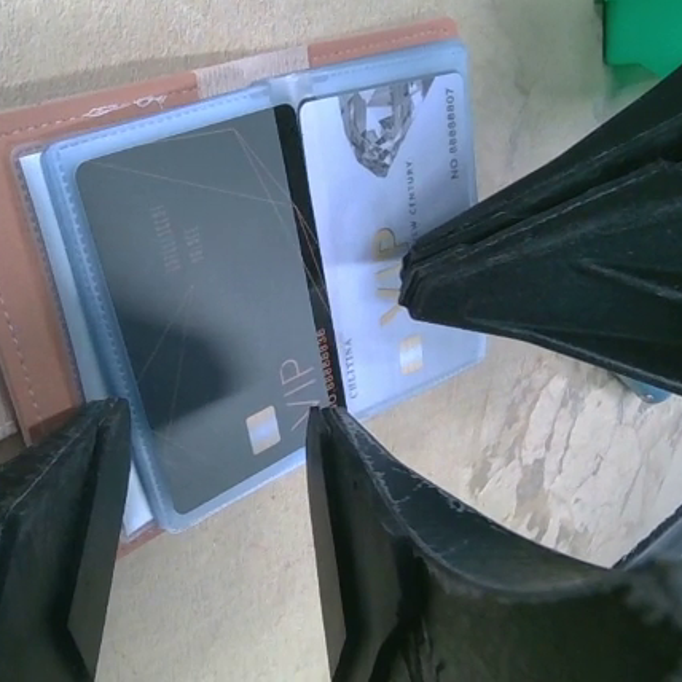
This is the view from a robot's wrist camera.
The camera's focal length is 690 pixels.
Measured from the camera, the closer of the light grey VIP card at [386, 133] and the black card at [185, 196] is the black card.
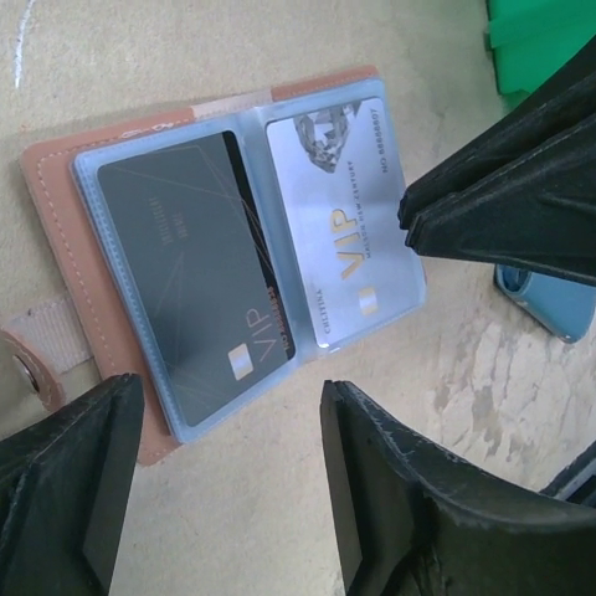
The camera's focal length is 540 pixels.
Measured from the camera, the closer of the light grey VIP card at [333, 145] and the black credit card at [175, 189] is the black credit card.
